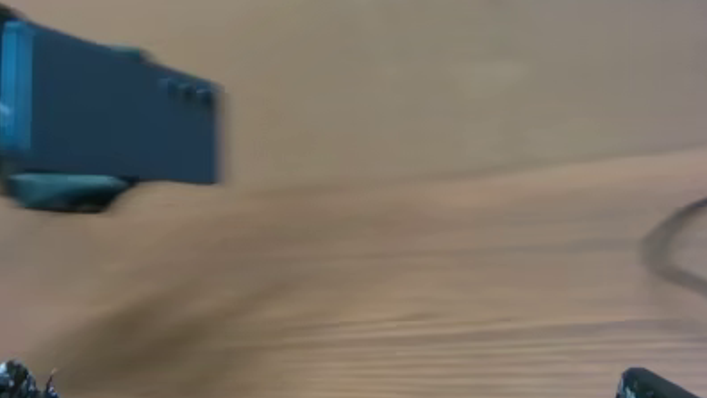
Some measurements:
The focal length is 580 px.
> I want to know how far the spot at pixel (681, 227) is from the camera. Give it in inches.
The camera is 17.7 in from the spot at pixel (681, 227).
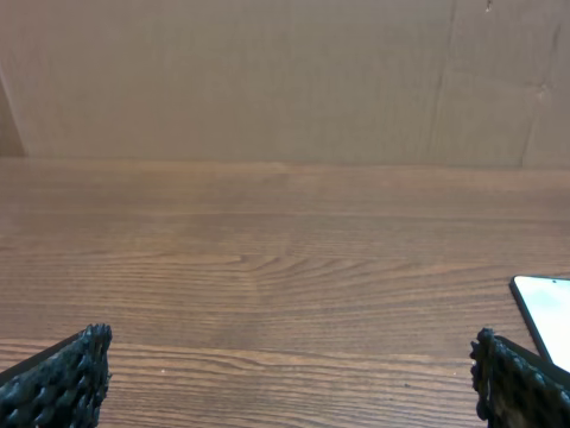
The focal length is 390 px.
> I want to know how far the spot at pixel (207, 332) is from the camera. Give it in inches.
The camera is 12.5 in from the spot at pixel (207, 332).
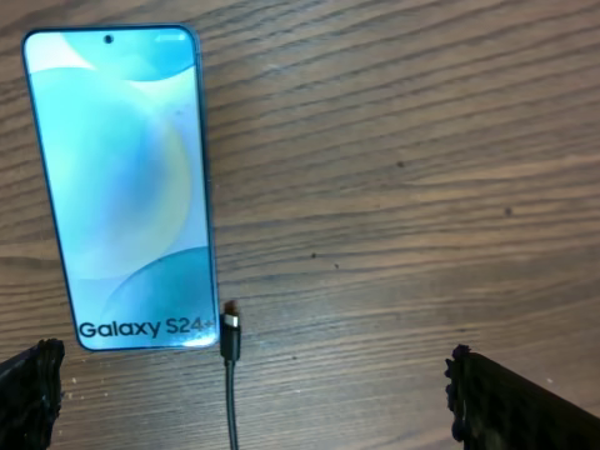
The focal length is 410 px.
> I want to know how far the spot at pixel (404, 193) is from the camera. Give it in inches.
The camera is 8.4 in from the spot at pixel (404, 193).
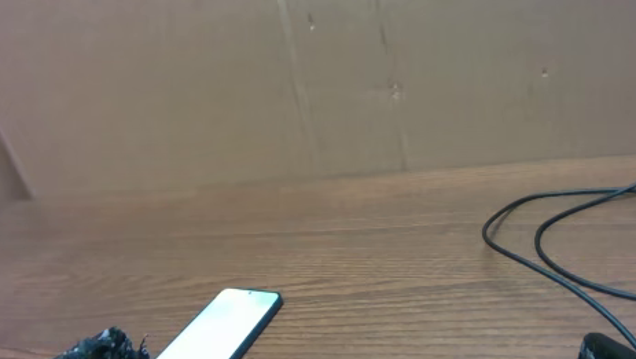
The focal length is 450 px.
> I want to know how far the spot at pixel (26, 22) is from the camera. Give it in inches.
The camera is 31.5 in from the spot at pixel (26, 22).
